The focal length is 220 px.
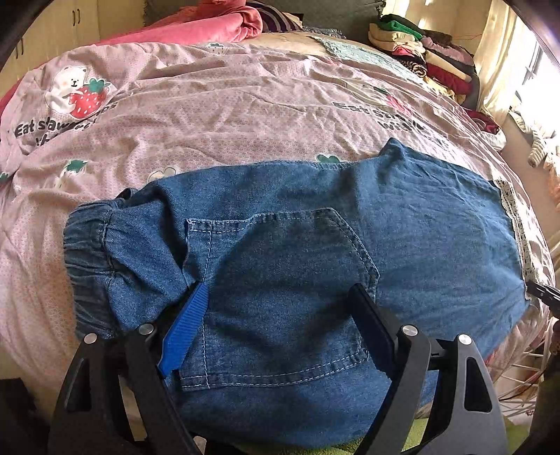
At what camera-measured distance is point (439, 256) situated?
12.8cm

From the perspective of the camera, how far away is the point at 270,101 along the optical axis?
0.756 ft

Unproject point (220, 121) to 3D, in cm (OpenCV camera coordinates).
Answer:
(-6.1, -11.6, 20.3)

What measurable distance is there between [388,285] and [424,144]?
0.784ft

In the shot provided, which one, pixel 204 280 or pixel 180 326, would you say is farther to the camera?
pixel 204 280

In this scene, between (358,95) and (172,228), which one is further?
(358,95)

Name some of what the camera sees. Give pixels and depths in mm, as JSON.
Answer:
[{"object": "back pocket", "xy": [280, 294], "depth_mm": 108}, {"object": "denim pants", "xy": [315, 266], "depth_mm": 114}, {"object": "pink bedspread", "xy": [217, 105], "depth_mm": 218}]

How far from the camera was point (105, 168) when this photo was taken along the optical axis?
0.525 ft

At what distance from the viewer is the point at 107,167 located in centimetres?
16.1

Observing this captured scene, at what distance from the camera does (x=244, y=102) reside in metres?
0.224

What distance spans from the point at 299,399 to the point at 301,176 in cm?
13.2

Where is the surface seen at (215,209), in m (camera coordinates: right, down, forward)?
(-0.033, -0.011, 0.110)

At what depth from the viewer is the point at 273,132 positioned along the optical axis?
198mm

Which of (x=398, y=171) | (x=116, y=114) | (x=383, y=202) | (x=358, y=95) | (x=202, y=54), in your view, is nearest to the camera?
(x=383, y=202)

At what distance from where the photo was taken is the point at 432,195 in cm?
16.4

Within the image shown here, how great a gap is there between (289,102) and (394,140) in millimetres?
137

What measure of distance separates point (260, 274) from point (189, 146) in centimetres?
14.5

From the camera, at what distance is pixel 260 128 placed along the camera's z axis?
0.201 m
